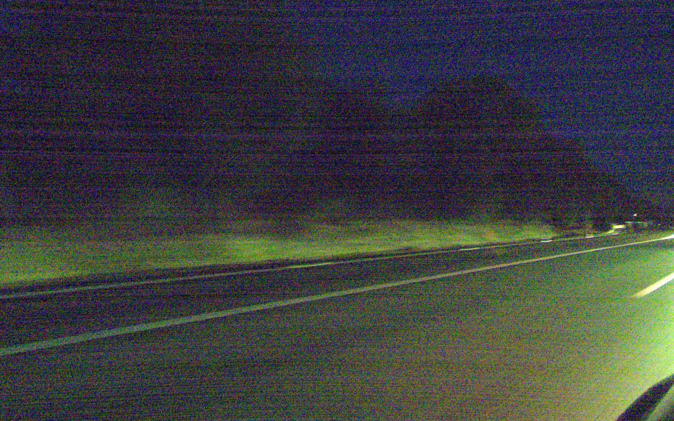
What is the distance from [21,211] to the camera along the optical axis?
38.1 feet

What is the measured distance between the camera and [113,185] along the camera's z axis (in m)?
13.4

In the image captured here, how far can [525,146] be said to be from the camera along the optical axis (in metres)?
38.1

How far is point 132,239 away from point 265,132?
684cm

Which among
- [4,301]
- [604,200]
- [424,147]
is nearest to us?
[4,301]

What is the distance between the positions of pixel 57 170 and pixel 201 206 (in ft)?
17.1

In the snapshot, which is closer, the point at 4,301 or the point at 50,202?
the point at 4,301

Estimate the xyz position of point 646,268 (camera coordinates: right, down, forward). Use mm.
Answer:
(9270, 1678, 12198)

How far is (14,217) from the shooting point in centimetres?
1146

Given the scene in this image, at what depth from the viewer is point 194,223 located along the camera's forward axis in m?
14.8

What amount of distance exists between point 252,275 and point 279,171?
10.2 meters

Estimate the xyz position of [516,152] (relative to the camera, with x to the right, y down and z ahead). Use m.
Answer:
(17.15, -5.38, 38.59)

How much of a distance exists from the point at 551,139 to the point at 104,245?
166 ft

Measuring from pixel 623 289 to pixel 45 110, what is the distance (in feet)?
51.2

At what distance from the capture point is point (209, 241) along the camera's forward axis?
14.2 m

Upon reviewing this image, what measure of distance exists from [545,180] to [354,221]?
26229 millimetres

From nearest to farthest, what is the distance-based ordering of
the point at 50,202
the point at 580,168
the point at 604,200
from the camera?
the point at 50,202, the point at 580,168, the point at 604,200

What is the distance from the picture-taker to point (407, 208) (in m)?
25.7

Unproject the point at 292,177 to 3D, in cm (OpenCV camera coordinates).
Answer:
(-230, -161, 1997)

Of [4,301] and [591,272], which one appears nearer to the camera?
[4,301]

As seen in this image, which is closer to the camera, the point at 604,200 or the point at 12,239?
the point at 12,239

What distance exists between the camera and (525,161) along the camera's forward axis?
1559 inches

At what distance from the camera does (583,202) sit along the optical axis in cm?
4595
